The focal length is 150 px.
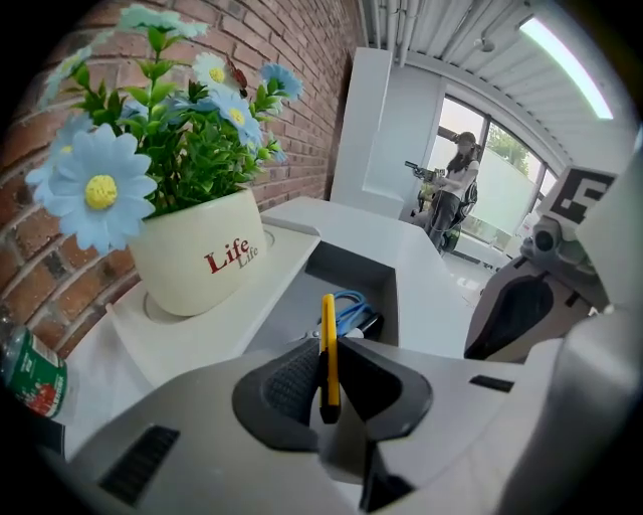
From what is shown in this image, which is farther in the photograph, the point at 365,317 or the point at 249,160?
the point at 365,317

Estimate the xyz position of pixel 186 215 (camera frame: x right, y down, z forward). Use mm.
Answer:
(-83, -28, 71)

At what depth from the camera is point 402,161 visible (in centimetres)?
185.0

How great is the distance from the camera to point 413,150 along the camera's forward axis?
1722 millimetres

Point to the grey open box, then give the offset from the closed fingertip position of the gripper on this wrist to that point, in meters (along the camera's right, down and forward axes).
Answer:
(346, 269), offset (0.030, -0.040, 0.142)

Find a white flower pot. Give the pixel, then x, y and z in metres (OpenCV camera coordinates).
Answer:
(196,255), at (-0.084, -0.004, 0.083)

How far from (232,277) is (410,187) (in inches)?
105.18

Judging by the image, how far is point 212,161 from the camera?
66 mm

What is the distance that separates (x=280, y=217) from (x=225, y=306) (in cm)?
40.0

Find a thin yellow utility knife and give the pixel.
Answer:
[329,346]

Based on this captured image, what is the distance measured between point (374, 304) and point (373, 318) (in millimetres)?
46

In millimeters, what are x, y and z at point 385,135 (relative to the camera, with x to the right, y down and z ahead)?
(879, -1795, 1689)

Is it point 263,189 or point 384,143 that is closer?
point 263,189

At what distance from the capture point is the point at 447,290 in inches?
11.12

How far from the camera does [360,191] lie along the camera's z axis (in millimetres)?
1141

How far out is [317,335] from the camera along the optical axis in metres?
0.168

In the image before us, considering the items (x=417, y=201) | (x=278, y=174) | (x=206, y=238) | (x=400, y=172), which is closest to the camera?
(x=206, y=238)

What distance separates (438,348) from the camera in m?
0.173

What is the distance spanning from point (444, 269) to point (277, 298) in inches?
17.15

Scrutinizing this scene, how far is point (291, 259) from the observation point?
7.06 inches
